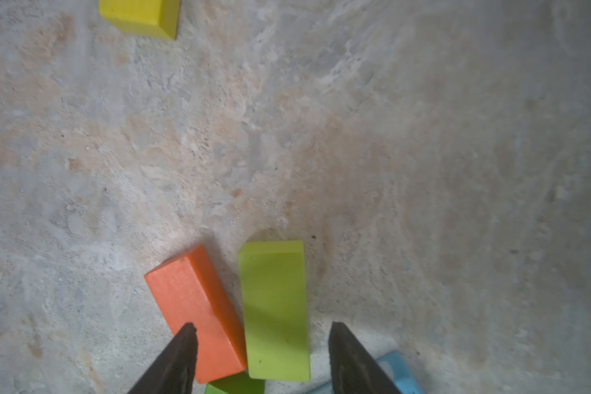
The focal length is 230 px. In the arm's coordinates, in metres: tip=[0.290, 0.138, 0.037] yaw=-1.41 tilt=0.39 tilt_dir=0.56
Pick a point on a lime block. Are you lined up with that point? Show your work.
Lime block: pixel (273, 311)
Going straight down, the gripper lands at: (268, 314)
Error right in the picture ≈ 0.002 m
Error up in the picture ≈ 0.002 m
Picture right, in the arm's axes = (cos(yaw), sin(yaw)) = (cos(-1.41), sin(-1.41)) = (0.160, -0.987)
Picture up, in the arm's axes = (-sin(yaw), cos(yaw)) = (0.987, 0.160)
Move = error right × picture right + error up × picture up = 0.002 × (0.160, -0.987) + 0.002 × (0.987, 0.160) = (0.002, -0.002) m
Goal = tip + move = (0.290, 0.138) + (0.002, -0.002) = (0.292, 0.136) m
Distance to move = √(0.002² + (-0.002)²) = 0.003 m
Lined up (within 0.02 m)? 0.003 < 0.02, so yes
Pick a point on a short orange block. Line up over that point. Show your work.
Short orange block: pixel (196, 314)
Going straight down, the gripper lands at: (268, 314)
Error right in the picture ≈ -0.035 m
Error up in the picture ≈ -0.004 m
Picture right, in the arm's axes = (cos(yaw), sin(yaw)) = (cos(-1.41), sin(-1.41)) = (0.160, -0.987)
Picture up, in the arm's axes = (-sin(yaw), cos(yaw)) = (0.987, 0.160)
Move = error right × picture right + error up × picture up = -0.035 × (0.160, -0.987) + (-0.004) × (0.987, 0.160) = (-0.010, 0.034) m
Goal = tip + move = (0.290, 0.138) + (-0.010, 0.034) = (0.280, 0.172) m
Distance to move = √((-0.010)² + 0.034²) = 0.035 m
Lined up before the move (within 0.02 m)? 0.035 ≥ 0.02, so no
